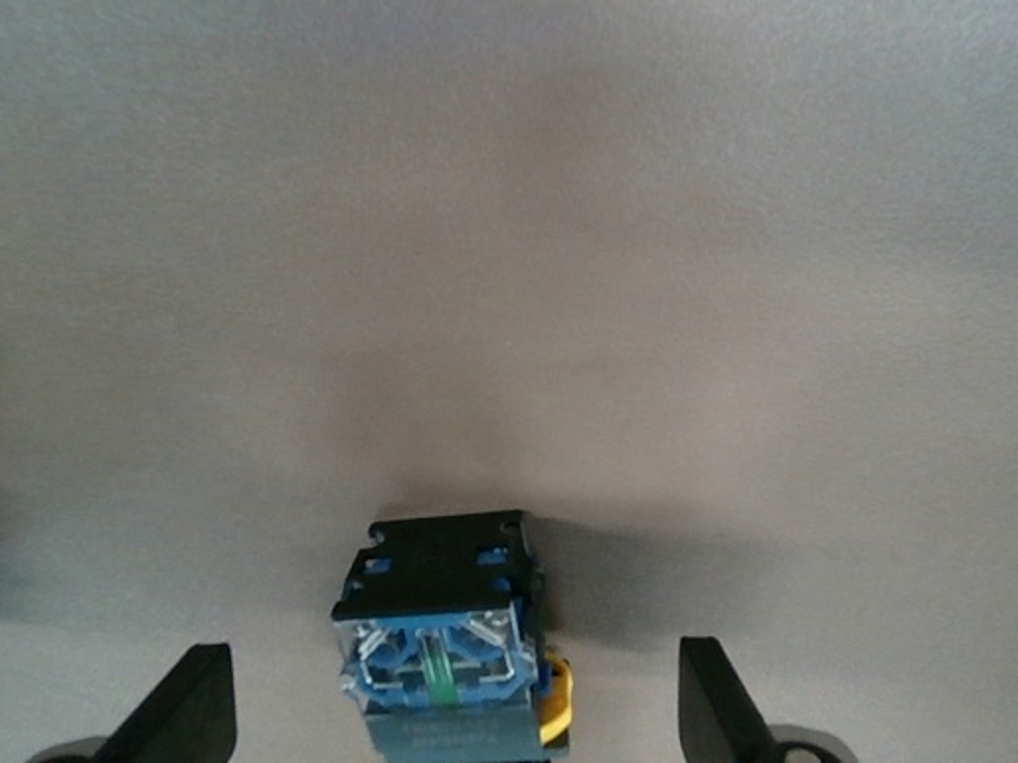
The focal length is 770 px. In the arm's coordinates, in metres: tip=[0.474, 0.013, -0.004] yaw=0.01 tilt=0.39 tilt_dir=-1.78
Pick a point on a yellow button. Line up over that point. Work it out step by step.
Yellow button: at (443, 647)
Where the gripper would land: (460, 658)
Error right in the picture ≈ 0.000 m
Error up in the picture ≈ 0.024 m
Picture right, in the arm's axes = (cos(yaw), sin(yaw)) = (cos(0.01), sin(0.01)) = (1.000, 0.010)
Picture up, in the arm's axes = (-sin(yaw), cos(yaw)) = (-0.010, 1.000)
Move = error right * picture right + error up * picture up = 0.000 * (1.000, 0.010) + 0.024 * (-0.010, 1.000) = (0.000, 0.024) m
New position = tip + move = (0.474, 0.013) + (0.000, 0.024) = (0.474, 0.037) m
Distance to move = sqrt(0.000^2 + 0.024^2) = 0.024 m
Lined up before moving (within 0.02 m)? 0.024 >= 0.02, so no
